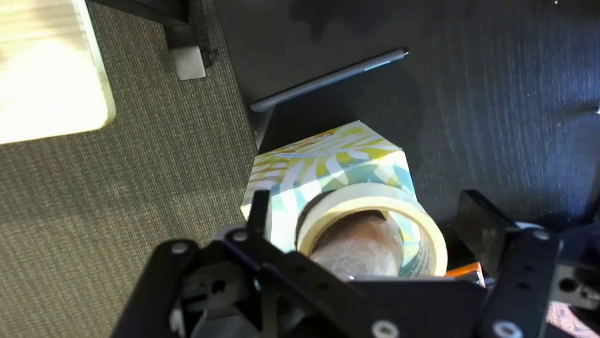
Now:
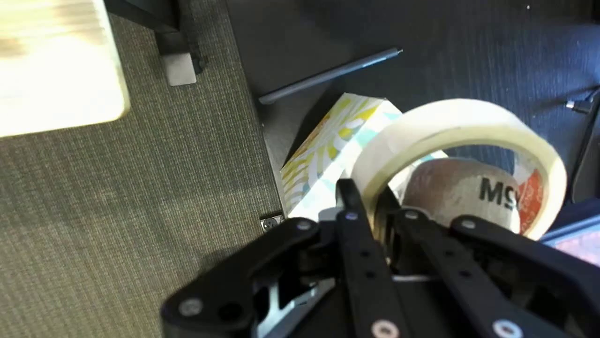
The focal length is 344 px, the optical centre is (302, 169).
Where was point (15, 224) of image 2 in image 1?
[32, 216]
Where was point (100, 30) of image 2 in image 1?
[81, 34]
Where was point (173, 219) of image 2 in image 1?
[184, 214]
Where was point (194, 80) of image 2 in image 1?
[203, 73]
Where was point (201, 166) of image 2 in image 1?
[212, 161]
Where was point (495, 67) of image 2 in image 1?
[516, 70]
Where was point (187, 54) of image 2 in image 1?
[196, 48]
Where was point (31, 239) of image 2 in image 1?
[48, 231]
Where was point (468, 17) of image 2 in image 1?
[486, 14]
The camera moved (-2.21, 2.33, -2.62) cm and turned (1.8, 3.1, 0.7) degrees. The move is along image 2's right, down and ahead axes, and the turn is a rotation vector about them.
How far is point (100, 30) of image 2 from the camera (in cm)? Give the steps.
Match in image 1: (81, 34)
Lens distortion: small
With the camera's turn undone = (81, 34) rotated by (-1.8, -3.1, -0.7) degrees = (55, 44)
Shift in x = 55 − 100 = -45 px
Pixels from centre = 55 − 302 = -247 px
Depth = (focal length × move right − pixels from centre × move ahead) / shift = (344 × (-2.21) − (-247) × (-2.62)) / (-45) = (-760.24 − 647.14) / (-45) = -1407.38 / (-45) = 31.3 cm
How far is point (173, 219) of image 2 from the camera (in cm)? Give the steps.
Match in image 1: (184, 214)
Lens distortion: small
With the camera's turn undone = (184, 214) rotated by (-1.8, -3.1, -0.7) degrees = (163, 228)
Shift in x = 163 − 173 = -10 px
Pixels from centre = 163 − 302 = -139 px
Depth = (focal length × move right − pixels from centre × move ahead) / shift = (344 × (-2.21) − (-139) × (-2.62)) / (-10) = (-760.24 − 364.18) / (-10) = -1124.42 / (-10) = 112.4 cm
